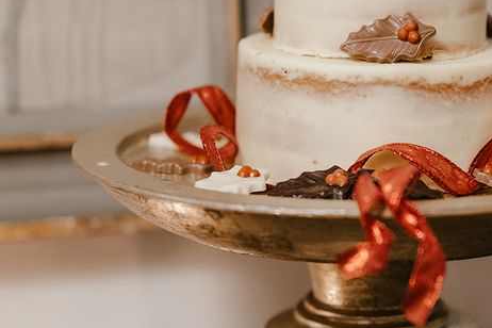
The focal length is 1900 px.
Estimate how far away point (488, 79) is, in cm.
98.6
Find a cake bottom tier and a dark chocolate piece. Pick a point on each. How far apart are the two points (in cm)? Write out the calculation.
Cake bottom tier: pixel (372, 107), depth ≈ 96.5 cm
Dark chocolate piece: pixel (337, 191), depth ≈ 93.4 cm
Gap in the image plane ≈ 4.5 cm
Depth gap = 96.5 - 93.4 = 3.1 cm
Total distance = √(gap in the image plane² + depth gap²) = √(4.5² + 3.1²) = 5.5 cm
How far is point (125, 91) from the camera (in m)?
1.180
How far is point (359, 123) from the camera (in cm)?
96.8
